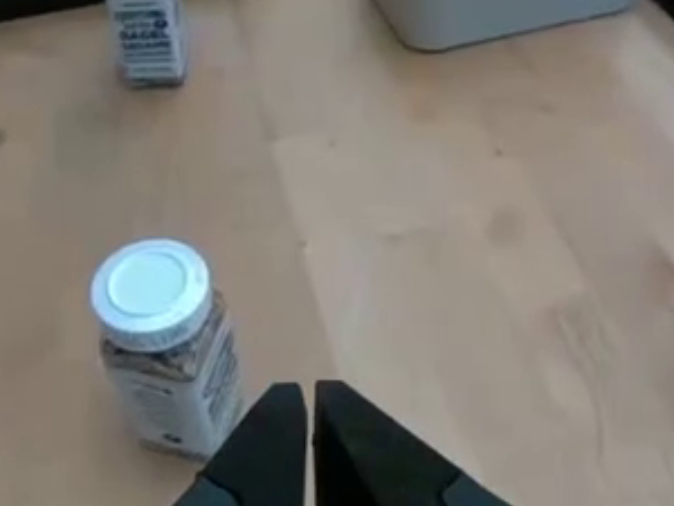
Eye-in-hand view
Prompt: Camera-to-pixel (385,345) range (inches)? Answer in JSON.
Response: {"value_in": 14.7}

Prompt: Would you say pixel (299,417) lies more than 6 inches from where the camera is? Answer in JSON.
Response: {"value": false}

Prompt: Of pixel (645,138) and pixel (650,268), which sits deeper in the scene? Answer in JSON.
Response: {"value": "pixel (645,138)"}

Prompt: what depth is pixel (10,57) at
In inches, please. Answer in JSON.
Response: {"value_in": 21.3}

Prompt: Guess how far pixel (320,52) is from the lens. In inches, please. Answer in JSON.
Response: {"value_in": 21.2}

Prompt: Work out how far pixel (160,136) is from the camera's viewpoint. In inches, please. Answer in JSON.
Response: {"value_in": 18.9}

